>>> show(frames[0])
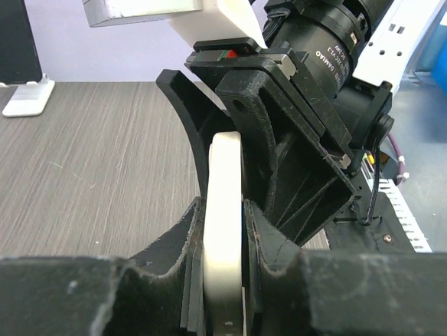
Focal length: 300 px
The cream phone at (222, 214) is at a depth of 3.9 in.
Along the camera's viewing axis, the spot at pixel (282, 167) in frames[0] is 5.8 in out.
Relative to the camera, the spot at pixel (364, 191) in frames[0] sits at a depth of 16.5 in.
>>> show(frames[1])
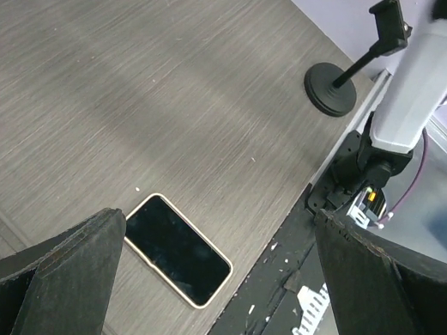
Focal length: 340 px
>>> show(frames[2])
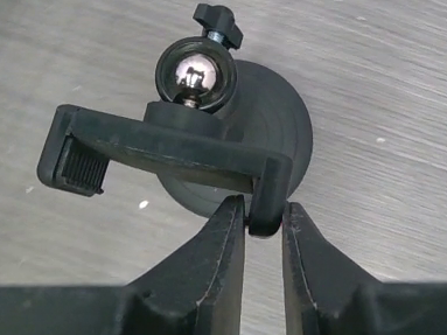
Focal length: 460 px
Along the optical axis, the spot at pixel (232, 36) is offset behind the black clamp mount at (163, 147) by 1.0 in.
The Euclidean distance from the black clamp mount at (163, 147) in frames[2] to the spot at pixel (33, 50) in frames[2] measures 9.9 in.
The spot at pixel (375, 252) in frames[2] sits 12.2 in from the camera.
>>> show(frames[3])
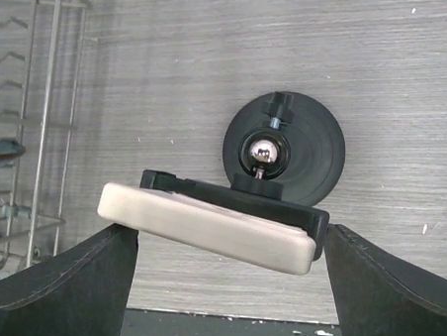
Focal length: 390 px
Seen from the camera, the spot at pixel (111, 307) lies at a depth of 4.7 in.
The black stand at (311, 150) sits 13.6 in from the camera.
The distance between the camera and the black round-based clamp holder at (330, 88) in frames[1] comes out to 24.8 in.
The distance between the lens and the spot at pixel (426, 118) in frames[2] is 12.4 in.
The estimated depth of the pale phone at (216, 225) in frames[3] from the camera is 4.9 in.
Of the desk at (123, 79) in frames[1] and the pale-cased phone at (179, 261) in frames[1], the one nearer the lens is the pale-cased phone.
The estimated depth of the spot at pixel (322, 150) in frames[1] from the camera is 23.2 in.
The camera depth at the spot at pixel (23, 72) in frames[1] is 17.5 in.
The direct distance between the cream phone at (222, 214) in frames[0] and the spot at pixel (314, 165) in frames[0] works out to 3.0 in.
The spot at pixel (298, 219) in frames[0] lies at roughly 6.5 in from the camera.
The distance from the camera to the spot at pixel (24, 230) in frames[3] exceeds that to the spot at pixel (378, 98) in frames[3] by 2.4 in.
